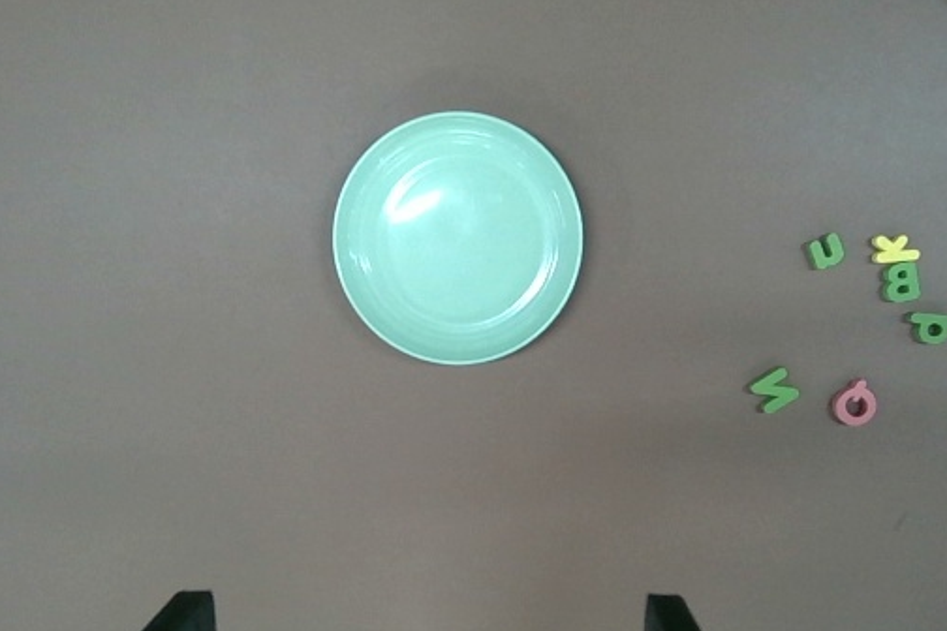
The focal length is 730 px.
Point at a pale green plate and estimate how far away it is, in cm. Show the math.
Location: (459, 220)
Opposite edges: (457, 113), (457, 363)
Apparent span = 363 − 113 = 250 px
Physical span ≈ 19.8 cm
Depth = focal length × physical span / apparent span = 730 × 19.8 / 250 = 57.8 cm
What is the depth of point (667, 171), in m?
0.585
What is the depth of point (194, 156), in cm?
60.5
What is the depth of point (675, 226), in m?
0.592
